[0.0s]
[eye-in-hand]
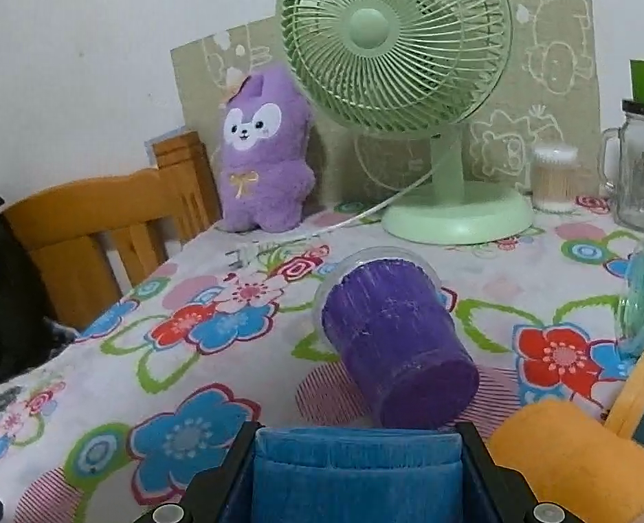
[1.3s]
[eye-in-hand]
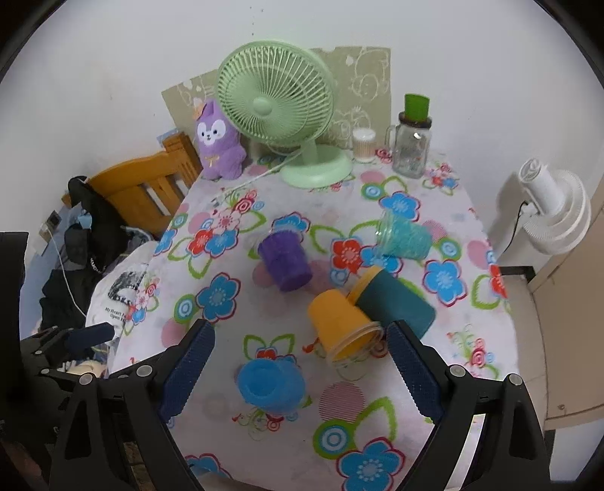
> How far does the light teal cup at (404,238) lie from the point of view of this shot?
31.2 cm
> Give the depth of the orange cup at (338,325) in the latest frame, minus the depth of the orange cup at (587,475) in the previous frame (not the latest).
15.7 cm
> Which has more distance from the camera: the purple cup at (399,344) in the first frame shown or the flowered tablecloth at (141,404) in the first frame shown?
the flowered tablecloth
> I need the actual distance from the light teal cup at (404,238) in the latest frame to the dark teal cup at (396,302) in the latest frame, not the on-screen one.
10.2 cm
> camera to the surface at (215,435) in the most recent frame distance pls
24.1 cm
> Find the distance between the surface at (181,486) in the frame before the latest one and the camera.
19.1 cm
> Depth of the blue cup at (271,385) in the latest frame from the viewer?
20.9 cm
